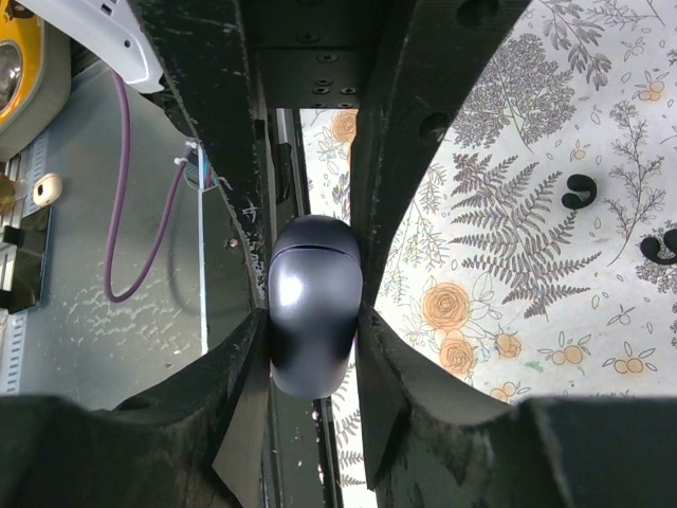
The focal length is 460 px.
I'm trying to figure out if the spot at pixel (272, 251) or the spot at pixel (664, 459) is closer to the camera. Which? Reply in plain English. The spot at pixel (664, 459) is closer.
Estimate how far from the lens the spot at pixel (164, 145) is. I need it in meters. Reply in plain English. Depth: 0.605 m.
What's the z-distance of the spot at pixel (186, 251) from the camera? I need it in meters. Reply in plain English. About 0.531 m from the camera.
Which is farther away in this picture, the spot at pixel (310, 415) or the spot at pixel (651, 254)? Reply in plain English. Probably the spot at pixel (310, 415).
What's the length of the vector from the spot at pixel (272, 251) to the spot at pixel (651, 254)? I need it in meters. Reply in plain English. Close to 0.301 m.
